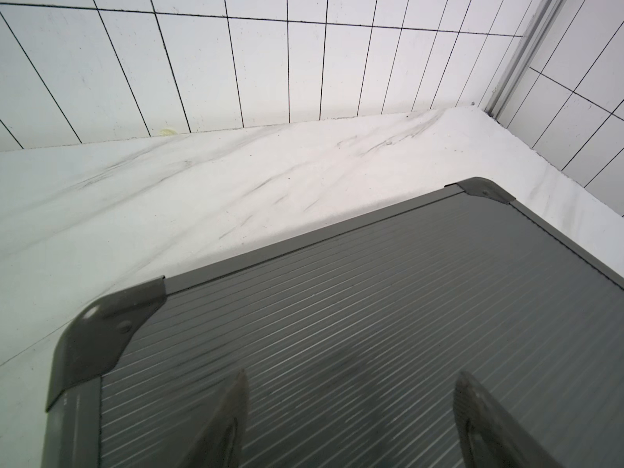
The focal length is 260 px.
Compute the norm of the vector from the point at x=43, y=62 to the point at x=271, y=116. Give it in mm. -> Approximately 259 mm.
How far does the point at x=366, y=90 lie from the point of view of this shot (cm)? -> Approximately 47.1 cm.
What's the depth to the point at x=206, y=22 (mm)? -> Approximately 343 mm.
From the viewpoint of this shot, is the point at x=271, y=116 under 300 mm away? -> No.
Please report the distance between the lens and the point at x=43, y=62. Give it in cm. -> Approximately 32.6 cm.
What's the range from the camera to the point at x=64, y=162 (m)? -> Approximately 0.351 m.
